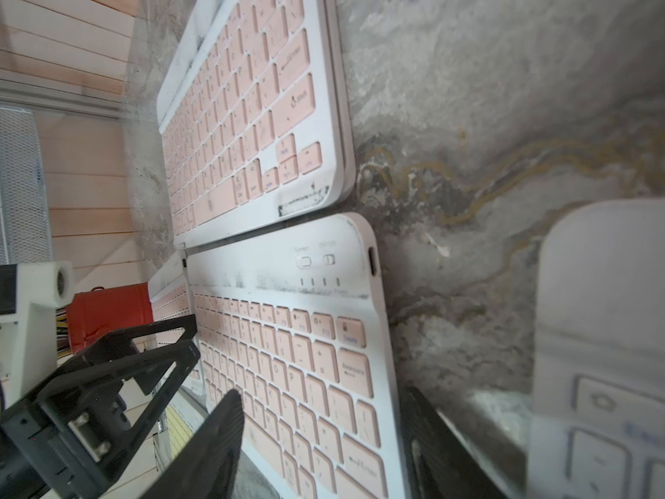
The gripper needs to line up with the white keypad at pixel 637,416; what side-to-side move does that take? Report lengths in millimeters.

right 65 mm

